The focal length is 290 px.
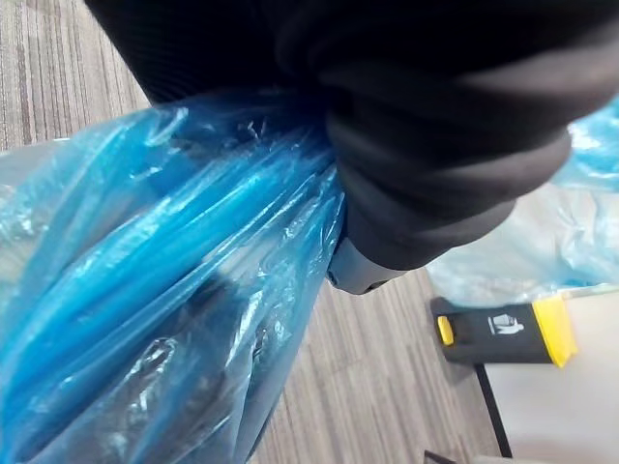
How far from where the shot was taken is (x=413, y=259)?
0.076 metres

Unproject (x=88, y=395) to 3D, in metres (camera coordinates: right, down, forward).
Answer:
(-0.057, 0.039, 0.073)

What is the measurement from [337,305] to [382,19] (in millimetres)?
933

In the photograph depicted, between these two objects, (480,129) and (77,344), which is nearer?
(480,129)

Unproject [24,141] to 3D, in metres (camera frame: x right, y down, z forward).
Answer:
(-0.516, -0.176, 0.509)

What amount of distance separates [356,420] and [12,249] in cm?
98.0

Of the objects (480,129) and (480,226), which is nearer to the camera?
(480,129)

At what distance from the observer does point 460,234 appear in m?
0.069

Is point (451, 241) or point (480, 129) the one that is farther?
point (451, 241)

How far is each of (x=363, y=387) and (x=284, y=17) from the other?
1.023 m

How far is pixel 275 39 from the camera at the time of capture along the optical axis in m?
0.055

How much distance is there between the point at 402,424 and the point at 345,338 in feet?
1.281

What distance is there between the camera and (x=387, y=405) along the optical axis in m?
0.982

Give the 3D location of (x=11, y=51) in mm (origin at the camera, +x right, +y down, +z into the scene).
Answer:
(-569, -352, 523)

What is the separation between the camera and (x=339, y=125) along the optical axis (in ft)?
0.204

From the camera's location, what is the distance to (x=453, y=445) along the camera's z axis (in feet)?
3.929

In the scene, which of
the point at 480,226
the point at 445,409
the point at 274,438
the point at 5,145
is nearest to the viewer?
the point at 480,226

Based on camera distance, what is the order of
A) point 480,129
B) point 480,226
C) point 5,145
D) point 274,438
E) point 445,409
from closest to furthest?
1. point 480,129
2. point 480,226
3. point 5,145
4. point 274,438
5. point 445,409

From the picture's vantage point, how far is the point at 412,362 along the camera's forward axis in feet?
3.785

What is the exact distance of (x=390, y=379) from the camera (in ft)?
3.369

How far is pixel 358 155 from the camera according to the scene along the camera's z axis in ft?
0.201

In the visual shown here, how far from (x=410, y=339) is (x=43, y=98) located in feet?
4.227
